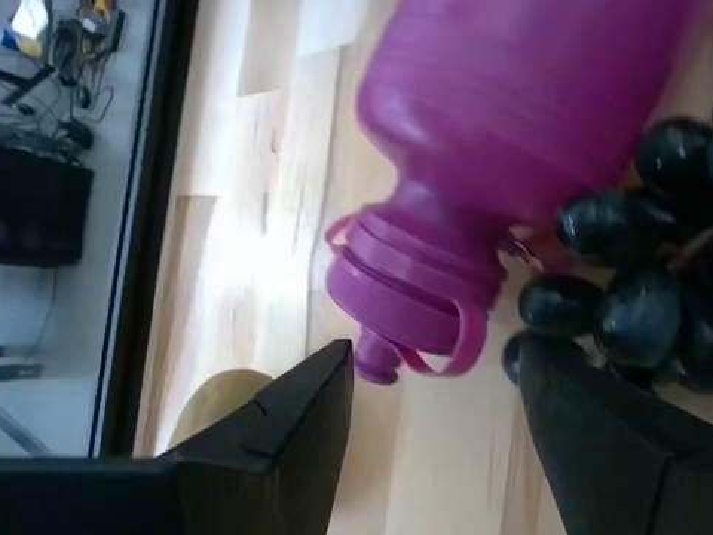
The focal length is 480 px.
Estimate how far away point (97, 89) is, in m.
2.487
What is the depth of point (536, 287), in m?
0.119
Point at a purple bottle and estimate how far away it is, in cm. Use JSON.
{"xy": [510, 164], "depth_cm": 10.3}
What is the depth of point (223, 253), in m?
0.256
